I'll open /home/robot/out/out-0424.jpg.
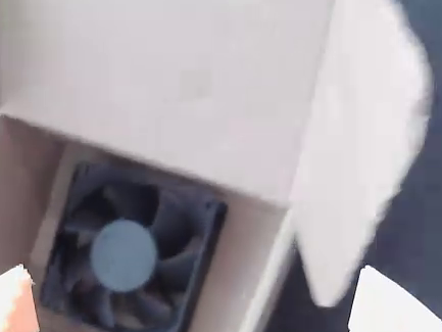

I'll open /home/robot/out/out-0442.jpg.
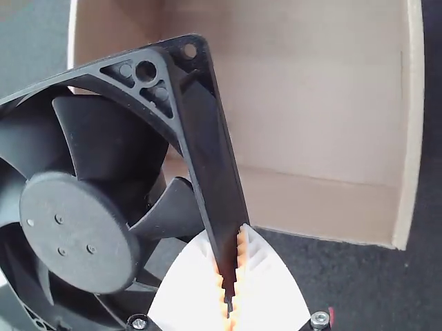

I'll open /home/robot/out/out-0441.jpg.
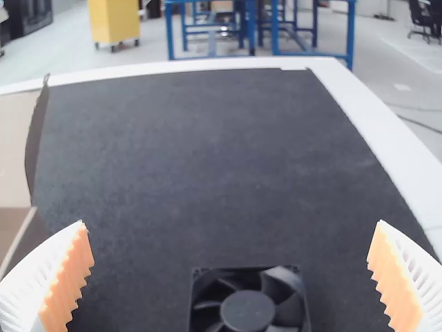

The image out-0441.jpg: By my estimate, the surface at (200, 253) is 375 millimetres from the camera.
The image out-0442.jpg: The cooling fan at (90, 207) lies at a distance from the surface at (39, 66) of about 276 millimetres.
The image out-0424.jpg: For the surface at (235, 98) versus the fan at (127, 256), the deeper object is the fan at (127, 256).
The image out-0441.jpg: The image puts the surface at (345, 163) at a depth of 515 millimetres.
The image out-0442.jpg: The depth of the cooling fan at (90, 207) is 127 millimetres.
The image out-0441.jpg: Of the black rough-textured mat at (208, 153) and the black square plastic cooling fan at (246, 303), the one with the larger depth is the black rough-textured mat.
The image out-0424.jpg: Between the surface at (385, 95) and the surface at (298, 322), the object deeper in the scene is the surface at (298, 322).
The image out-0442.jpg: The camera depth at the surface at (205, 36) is 241 millimetres.
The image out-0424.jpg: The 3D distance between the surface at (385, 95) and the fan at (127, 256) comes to 219 millimetres.
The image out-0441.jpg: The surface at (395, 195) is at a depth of 445 millimetres.
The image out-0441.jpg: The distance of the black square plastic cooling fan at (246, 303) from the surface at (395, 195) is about 267 millimetres.
